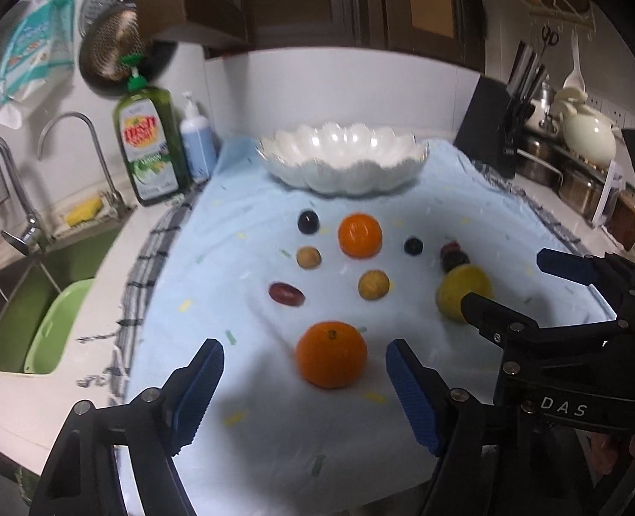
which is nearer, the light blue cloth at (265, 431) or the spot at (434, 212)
light blue cloth at (265, 431)
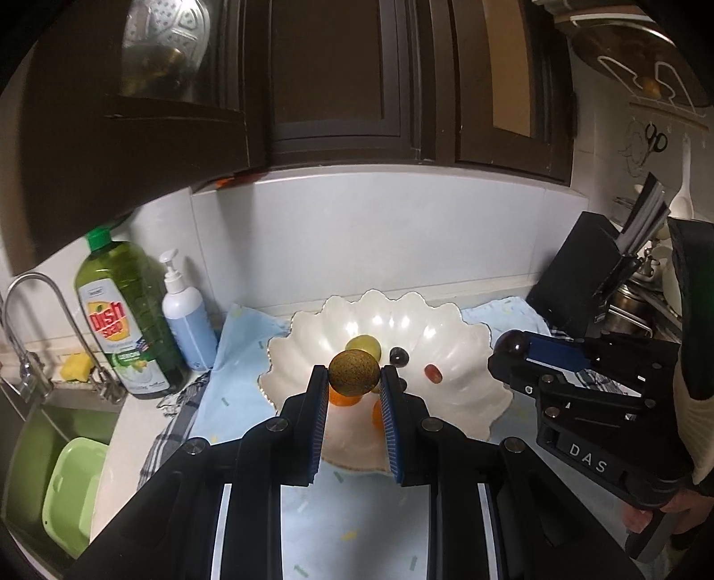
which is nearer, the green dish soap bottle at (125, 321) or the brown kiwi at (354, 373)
brown kiwi
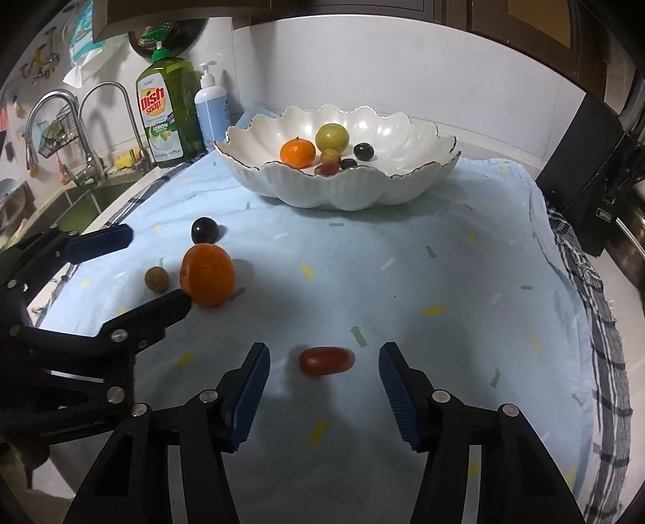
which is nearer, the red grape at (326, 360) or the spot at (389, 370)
spot at (389, 370)
